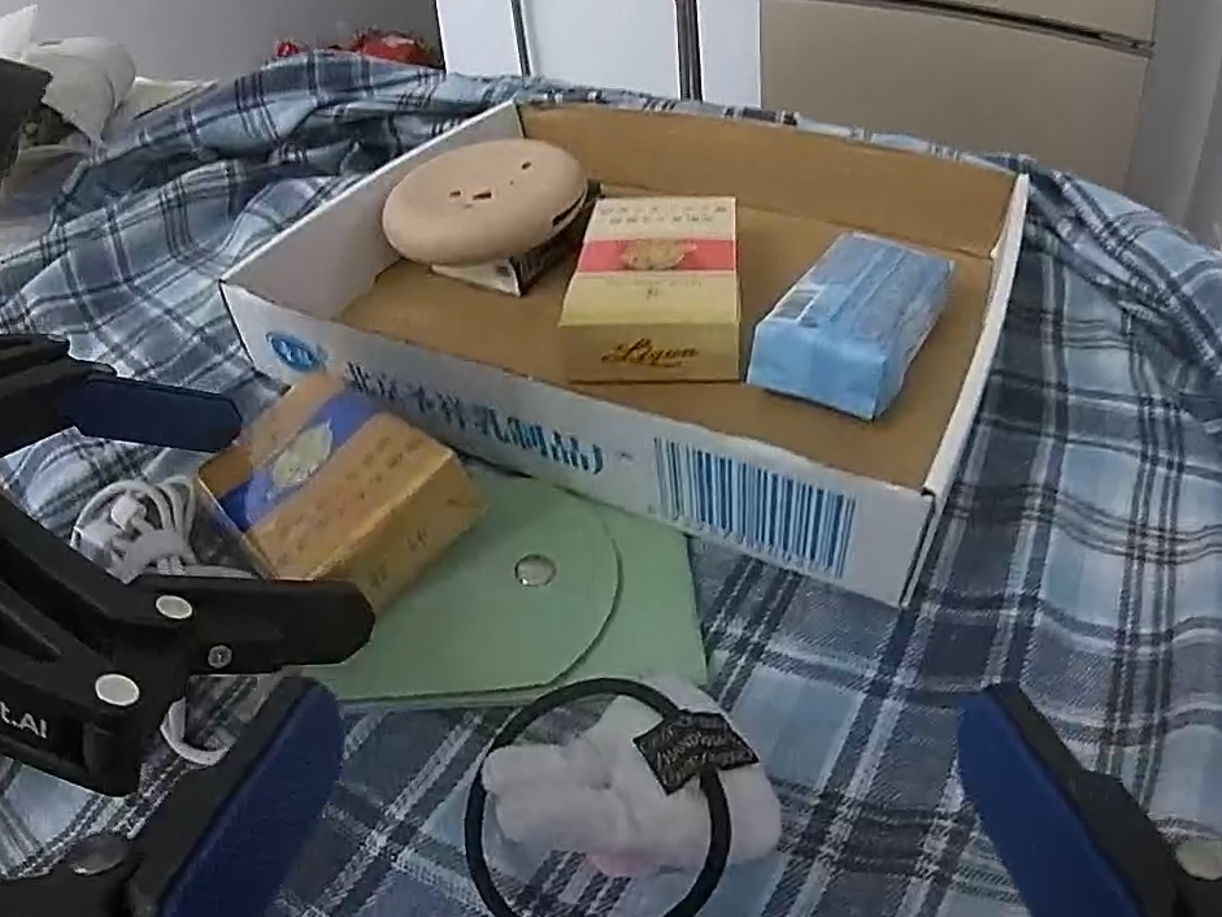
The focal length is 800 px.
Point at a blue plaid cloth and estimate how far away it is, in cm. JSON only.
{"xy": [1190, 537], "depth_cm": 19.6}
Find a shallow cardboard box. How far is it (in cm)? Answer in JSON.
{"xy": [829, 495], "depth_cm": 17.2}
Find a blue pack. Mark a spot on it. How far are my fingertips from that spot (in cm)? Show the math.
Where the fingertips would meet: at (648, 684), depth ≈ 12.9 cm
Blue pack: at (836, 343), depth ≈ 22.4 cm
Ahead = object depth − fingertip depth = 22.4 − 12.9 = 9.5 cm
Right of the fingertips ≈ 5.5 cm
Down from the fingertips ≈ -7.1 cm
Straight-line distance = √(ahead² + right² + down²) = √(9.5² + 5.5² + (-7.1)²) = 13.1 cm
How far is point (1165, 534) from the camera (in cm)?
20.0
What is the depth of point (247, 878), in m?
0.072
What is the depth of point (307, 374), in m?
0.255
